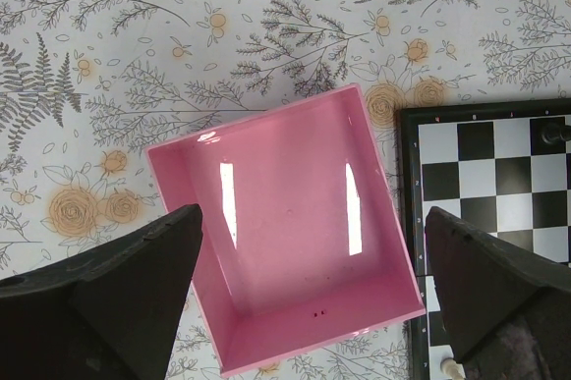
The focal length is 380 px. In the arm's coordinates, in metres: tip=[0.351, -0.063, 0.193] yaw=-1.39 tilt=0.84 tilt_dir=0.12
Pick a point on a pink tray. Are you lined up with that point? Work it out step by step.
Pink tray: pixel (302, 270)
Where the gripper would land if lowered vertically: (300, 181)
Error right in the image ≈ 0.002 m
Error up in the image ≈ -0.078 m
Image right, in the arm's axes = (cos(yaw), sin(yaw)) = (cos(-1.39), sin(-1.39)) = (0.180, -0.984)
Image up, in the arm's axes = (-sin(yaw), cos(yaw)) = (0.984, 0.180)
Move = error right × image right + error up × image up = 0.002 × (0.180, -0.984) + (-0.078) × (0.984, 0.180) = (-0.076, -0.016) m
Target = tip + move = (0.351, -0.063) + (-0.076, -0.016) = (0.275, -0.079) m
Distance to move = √((-0.076)² + (-0.016)²) = 0.078 m
Lined up (within 0.02 m)? 0.078 ≥ 0.02, so no
